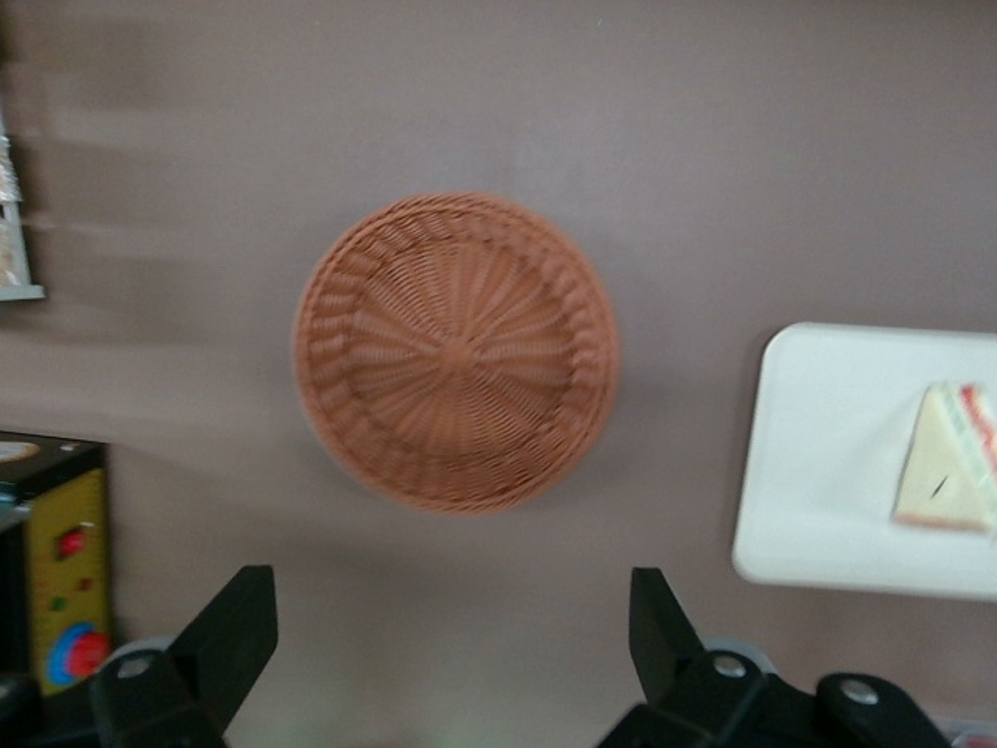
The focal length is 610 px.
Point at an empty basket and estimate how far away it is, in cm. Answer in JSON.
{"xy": [457, 351], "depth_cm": 58.5}
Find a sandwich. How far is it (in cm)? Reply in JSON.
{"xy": [946, 480], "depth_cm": 60.0}
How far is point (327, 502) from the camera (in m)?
0.637
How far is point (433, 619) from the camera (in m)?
0.659
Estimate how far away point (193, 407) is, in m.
0.622
